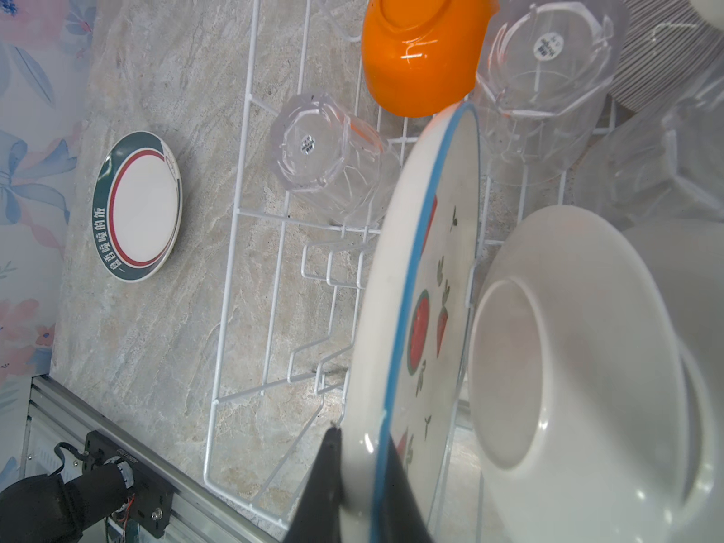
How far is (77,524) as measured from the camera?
36.5 centimetres

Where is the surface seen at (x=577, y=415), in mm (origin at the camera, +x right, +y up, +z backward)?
(84, -53, -120)

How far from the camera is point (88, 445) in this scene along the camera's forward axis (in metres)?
0.477

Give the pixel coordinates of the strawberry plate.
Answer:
[419,281]

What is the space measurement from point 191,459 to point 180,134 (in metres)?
0.416

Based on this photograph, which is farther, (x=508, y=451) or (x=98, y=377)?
(x=98, y=377)

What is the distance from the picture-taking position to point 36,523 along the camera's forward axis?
0.332 m

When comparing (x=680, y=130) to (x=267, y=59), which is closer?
(x=680, y=130)

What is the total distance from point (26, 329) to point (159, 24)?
55.6cm

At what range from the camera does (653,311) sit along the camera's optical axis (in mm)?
104

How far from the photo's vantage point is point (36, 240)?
1.773ft

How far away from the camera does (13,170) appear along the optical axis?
0.500 meters

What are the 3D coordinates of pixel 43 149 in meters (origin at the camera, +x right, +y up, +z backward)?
(-0.570, 0.206, -0.531)

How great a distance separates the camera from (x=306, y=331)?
0.339 meters

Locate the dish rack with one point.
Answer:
(227, 324)

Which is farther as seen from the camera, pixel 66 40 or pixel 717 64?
pixel 66 40

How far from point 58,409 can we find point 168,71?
0.573 metres

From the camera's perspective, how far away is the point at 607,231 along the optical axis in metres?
0.118

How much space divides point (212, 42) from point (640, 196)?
19.27 inches
